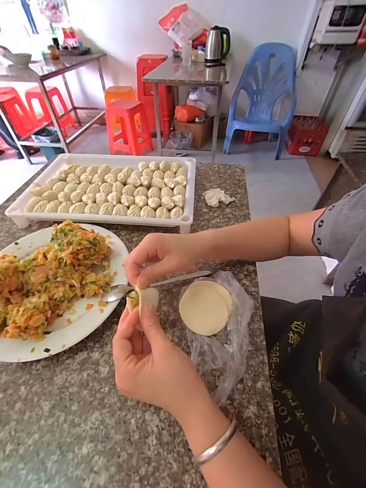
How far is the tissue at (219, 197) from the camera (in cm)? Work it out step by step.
Edge pixels: (207, 205), (234, 197)
Physical span ≈ 6.6 cm
Span in the image = sqrt((234 - 207)^2 + (205 - 197)^2) = 28 px
Focal length ≈ 210 px
Depth = focal length * physical span / span in the image = 210 * 6.6 / 28 = 49.5 cm
